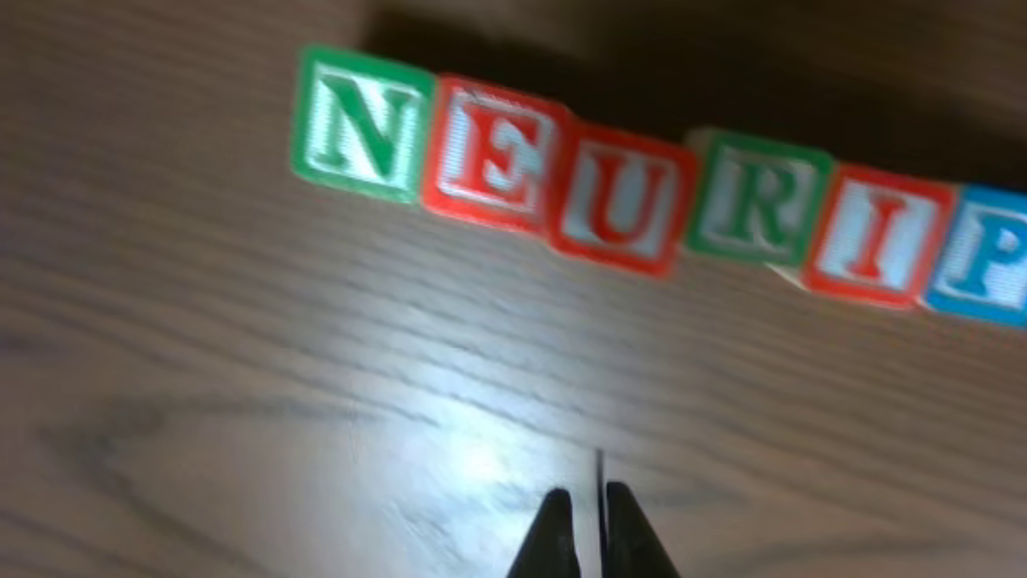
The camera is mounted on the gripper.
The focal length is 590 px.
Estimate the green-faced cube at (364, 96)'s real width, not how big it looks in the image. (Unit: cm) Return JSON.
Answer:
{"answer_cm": 2.9}
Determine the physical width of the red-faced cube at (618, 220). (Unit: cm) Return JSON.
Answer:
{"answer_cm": 2.8}
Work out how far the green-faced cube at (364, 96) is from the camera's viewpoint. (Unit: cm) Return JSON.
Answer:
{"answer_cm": 12.8}
